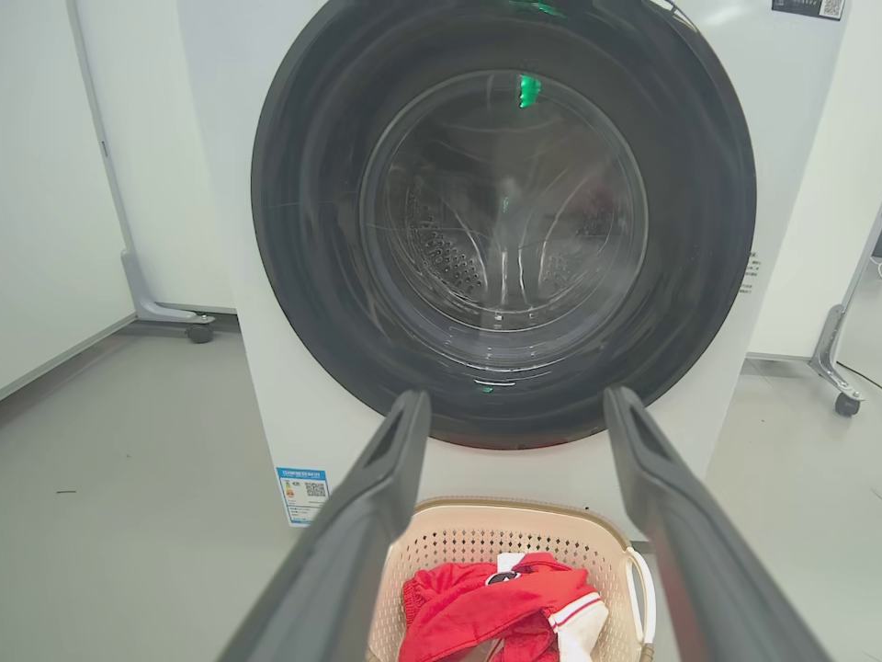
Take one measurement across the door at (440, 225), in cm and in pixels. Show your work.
Physical size ≈ 41.2 cm
Endpoints: (254, 225), (753, 225)
Size in the image = 753 - 254 = 499 px
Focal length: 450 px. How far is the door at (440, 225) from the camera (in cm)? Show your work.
Distance = focal length · physical size / size in the image = 450 · 41.2 / 499 = 37.2 cm
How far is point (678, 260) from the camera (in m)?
0.397
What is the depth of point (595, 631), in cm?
40.9
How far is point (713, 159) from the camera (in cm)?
34.9
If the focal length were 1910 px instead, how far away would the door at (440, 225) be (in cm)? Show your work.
Distance = focal length · physical size / size in the image = 1910 · 41.2 / 499 = 157.7 cm
